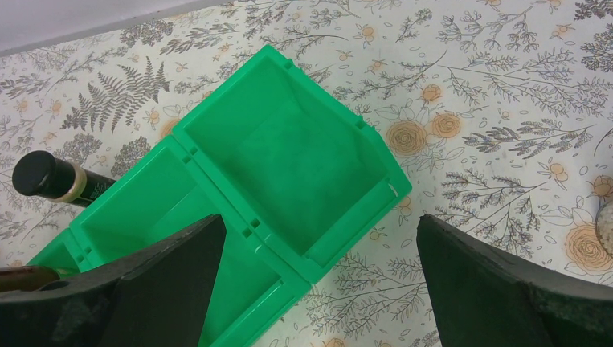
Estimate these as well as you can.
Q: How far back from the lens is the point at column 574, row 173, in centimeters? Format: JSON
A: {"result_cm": 29.6}
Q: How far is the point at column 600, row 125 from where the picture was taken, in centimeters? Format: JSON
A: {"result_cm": 30.4}
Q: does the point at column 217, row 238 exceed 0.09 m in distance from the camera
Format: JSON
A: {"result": true}
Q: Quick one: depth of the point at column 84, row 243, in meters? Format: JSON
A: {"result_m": 0.299}
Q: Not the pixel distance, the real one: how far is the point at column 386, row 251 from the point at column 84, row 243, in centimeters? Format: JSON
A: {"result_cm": 26.2}
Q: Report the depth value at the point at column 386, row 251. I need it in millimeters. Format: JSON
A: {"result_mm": 314}
